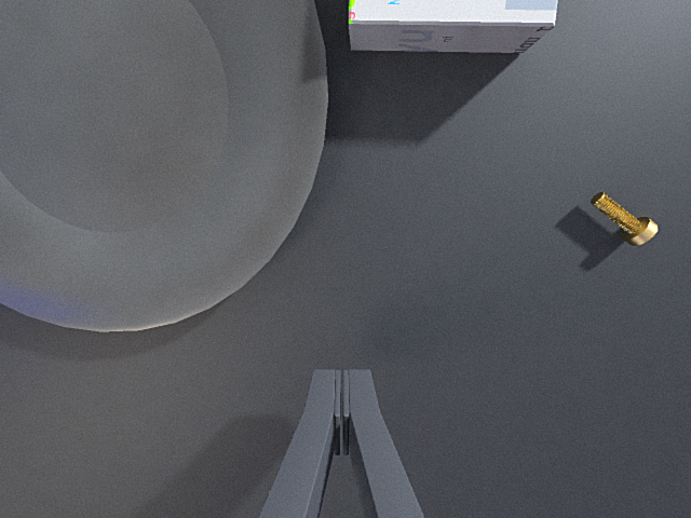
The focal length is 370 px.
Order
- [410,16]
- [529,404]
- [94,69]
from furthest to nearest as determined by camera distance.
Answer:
[529,404] > [94,69] > [410,16]

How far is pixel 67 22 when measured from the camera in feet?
0.48

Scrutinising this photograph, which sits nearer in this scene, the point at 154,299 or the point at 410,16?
the point at 410,16

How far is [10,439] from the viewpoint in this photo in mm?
190

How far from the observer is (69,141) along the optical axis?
0.16 meters

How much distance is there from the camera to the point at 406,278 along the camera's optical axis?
164 millimetres

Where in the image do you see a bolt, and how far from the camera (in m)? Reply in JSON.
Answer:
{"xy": [628, 225], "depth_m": 0.147}

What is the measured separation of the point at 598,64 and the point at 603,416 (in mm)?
151

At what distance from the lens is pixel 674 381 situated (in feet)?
0.55

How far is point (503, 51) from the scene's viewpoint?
5.60 inches

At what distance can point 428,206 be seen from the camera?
157 millimetres

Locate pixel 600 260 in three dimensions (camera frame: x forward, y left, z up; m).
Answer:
(0.158, -0.108, -0.001)

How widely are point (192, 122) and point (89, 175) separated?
0.167ft

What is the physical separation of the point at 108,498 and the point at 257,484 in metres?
0.08

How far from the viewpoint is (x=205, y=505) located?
19.2 cm

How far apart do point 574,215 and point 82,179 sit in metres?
0.21

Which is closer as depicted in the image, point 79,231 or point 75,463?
point 79,231

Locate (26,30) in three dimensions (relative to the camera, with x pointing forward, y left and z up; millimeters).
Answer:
(148, 126, 90)

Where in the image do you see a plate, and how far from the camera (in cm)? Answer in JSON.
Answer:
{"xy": [151, 152], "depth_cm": 15.5}
